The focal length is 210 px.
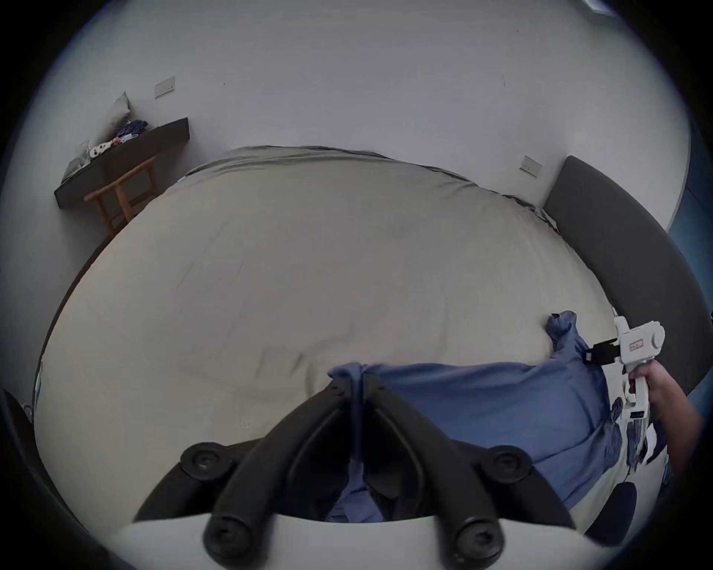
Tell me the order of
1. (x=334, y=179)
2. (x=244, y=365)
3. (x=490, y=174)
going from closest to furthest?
(x=244, y=365) < (x=334, y=179) < (x=490, y=174)

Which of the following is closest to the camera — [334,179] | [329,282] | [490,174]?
[329,282]

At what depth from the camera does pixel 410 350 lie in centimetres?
27.3

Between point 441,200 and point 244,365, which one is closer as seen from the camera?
point 244,365

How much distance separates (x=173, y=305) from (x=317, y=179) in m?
0.543

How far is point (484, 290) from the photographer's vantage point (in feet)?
1.251

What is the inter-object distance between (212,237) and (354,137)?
856 mm

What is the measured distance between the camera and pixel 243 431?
17.1 cm

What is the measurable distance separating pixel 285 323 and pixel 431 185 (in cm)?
77.6

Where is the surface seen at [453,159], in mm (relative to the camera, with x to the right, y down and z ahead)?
(518, -678, 921)

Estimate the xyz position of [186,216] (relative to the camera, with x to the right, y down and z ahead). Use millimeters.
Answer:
(-437, -179, 408)

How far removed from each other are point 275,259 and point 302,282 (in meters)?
0.073

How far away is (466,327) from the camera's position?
0.312 metres

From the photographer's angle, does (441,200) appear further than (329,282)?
Yes

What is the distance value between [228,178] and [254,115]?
0.525 metres

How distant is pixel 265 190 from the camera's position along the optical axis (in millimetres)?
520

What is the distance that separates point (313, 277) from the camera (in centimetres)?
33.4

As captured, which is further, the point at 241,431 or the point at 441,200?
the point at 441,200

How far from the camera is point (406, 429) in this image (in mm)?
61

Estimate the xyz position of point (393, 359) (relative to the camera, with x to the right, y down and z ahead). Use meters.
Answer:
(0.047, 0.095, 0.261)

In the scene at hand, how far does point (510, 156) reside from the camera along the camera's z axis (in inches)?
33.23

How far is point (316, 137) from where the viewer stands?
866 millimetres

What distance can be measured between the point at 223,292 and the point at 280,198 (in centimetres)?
31.9
